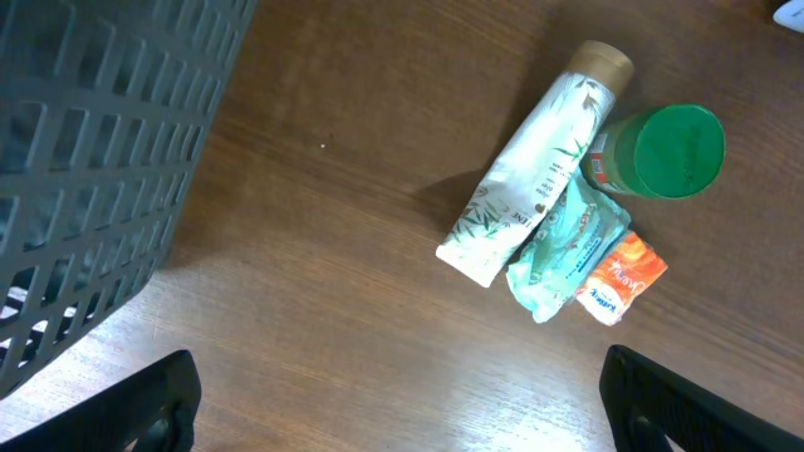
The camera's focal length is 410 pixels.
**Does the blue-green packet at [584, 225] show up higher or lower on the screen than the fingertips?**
In the image, the blue-green packet at [584, 225] appears higher than the fingertips.

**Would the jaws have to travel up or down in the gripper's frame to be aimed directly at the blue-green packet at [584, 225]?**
To aim directly at the blue-green packet at [584, 225], the end effector must shift, in its own frame, down.

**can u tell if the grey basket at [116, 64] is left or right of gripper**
Relative to the gripper, the grey basket at [116, 64] is on the left.

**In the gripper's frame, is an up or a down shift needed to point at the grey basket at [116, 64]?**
For pointing at the grey basket at [116, 64], the required vertical shift in the end effector's frame is up.

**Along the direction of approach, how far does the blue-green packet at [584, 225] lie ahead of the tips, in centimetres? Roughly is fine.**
Along the tool axis, the blue-green packet at [584, 225] sits beyond the tool tip by 23 centimetres.

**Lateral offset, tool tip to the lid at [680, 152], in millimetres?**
The side offset from the fingertips to the lid at [680, 152] works out to 192 millimetres right.

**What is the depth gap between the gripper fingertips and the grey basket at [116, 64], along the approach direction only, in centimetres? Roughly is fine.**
Ignoring sideways offset, the grey basket at [116, 64] is ahead of the fingertips along the approach axis by 11 centimetres.

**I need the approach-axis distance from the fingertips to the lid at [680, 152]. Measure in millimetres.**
Counting only the direction the gripper points, the lid at [680, 152] is ahead of the jaw tips by 204 millimetres.

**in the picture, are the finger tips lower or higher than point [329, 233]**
In the picture, the finger tips appear lower than point [329, 233].

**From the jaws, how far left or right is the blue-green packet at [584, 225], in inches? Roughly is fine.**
The lateral offset of the blue-green packet at [584, 225] from the gripper fingertips is 6 inches right.

